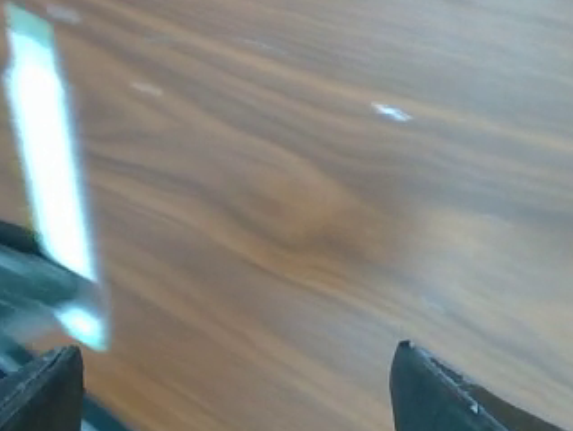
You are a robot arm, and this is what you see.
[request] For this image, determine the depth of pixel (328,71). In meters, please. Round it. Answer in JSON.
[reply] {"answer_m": 0.34}
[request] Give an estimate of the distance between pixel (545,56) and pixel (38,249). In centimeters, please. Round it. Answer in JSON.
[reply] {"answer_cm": 21}
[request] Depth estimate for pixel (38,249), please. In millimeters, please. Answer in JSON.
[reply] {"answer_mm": 232}
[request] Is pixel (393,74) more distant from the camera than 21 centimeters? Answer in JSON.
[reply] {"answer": true}
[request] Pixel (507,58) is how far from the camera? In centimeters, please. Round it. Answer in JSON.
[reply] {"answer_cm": 30}
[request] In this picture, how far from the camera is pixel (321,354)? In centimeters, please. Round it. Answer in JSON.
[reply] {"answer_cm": 35}
